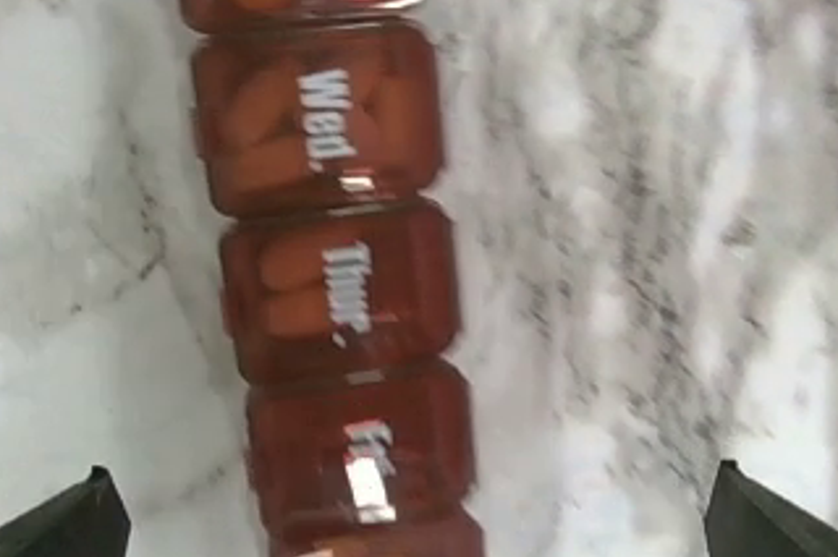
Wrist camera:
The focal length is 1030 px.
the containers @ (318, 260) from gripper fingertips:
4.6 cm.
